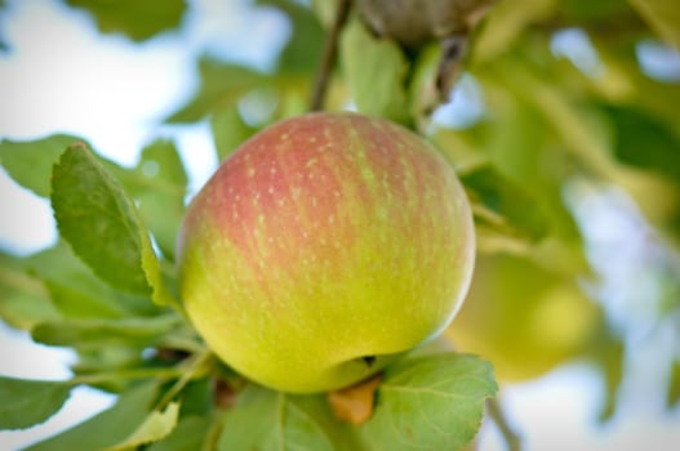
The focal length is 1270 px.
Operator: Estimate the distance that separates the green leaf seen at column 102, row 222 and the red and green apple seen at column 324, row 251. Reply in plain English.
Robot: approx 6.5 cm
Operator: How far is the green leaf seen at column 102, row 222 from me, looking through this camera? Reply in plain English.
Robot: Maybe 32.9 cm.
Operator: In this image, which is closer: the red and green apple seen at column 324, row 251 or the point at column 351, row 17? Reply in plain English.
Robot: the red and green apple seen at column 324, row 251
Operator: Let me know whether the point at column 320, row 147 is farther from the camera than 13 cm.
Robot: Yes
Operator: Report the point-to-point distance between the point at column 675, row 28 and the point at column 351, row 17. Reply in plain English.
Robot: Estimated: 10.1 cm.
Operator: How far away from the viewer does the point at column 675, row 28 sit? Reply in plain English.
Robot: It's roughly 39.6 cm from the lens.
